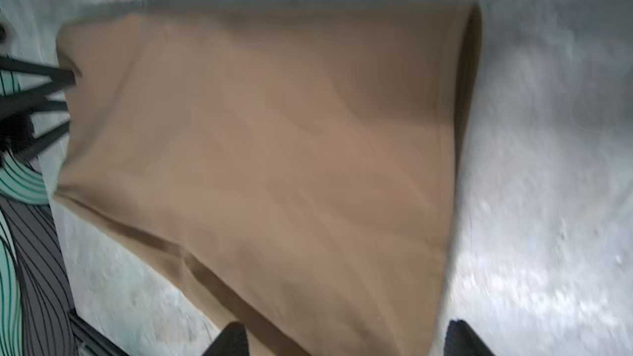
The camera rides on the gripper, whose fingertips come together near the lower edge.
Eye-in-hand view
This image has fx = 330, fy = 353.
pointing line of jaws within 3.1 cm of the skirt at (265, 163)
No

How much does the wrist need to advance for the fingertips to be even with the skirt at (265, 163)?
0.122 m

